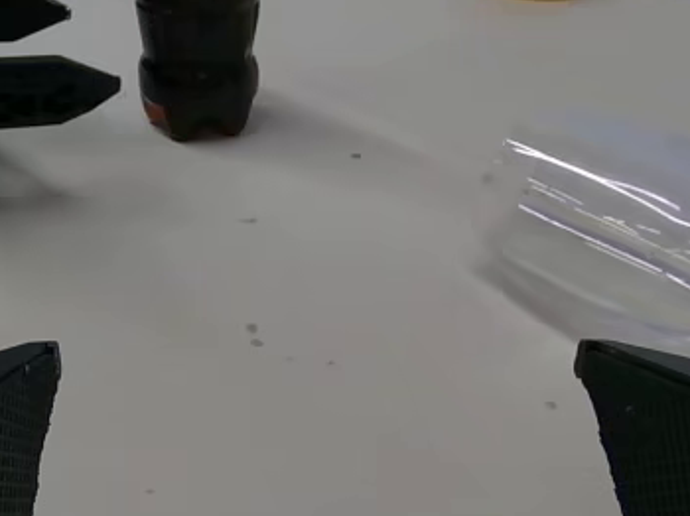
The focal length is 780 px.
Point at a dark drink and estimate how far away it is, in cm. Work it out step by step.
Pixel: (196, 4)
Edges: (144, 51), (251, 51)
Apparent size = 251 - 144 = 107 px
Real size ≈ 5.0 cm
Depth = focal length * real size / apparent size = 780 * 5.0 / 107 = 36.4 cm
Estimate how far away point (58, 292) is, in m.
0.29
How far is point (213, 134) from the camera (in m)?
0.39
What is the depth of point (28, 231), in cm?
31.7
